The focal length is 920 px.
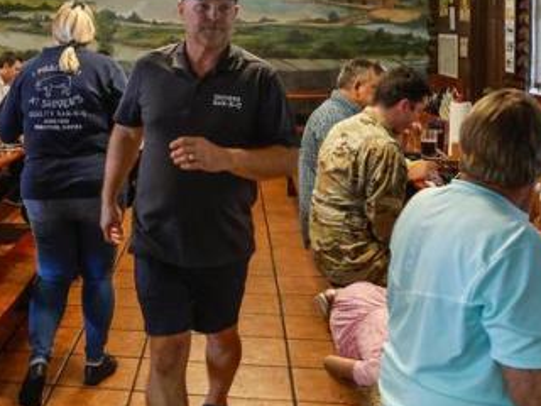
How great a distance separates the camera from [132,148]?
9.89ft

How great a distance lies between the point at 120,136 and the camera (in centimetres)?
301

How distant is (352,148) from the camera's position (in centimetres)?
405

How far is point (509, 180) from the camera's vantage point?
1961 millimetres

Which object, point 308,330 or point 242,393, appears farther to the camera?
point 308,330

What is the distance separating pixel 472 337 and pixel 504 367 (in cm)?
8

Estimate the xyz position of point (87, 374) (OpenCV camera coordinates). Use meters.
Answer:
(-0.79, 0.74, 3.91)

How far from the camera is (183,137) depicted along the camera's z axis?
265cm

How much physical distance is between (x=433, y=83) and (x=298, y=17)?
6.43 feet

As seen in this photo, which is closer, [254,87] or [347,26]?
[254,87]

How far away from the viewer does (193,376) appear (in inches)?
161

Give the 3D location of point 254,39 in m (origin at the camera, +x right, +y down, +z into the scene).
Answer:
(-0.23, -2.14, 12.13)

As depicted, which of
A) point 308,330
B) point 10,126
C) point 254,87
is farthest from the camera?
point 308,330

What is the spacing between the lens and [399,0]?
12096 mm

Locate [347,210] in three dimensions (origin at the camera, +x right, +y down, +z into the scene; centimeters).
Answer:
(32, 3, 411)

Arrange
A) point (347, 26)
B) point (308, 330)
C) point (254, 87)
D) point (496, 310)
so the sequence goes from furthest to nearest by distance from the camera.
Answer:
point (347, 26)
point (308, 330)
point (254, 87)
point (496, 310)

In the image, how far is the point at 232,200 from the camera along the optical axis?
2800 mm

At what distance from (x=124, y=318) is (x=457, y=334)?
125 inches

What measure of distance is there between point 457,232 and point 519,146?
0.23 m

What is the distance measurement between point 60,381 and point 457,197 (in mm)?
2457

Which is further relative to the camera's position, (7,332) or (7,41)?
(7,41)

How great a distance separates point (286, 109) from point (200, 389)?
1.56m

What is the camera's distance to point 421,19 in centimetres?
1215
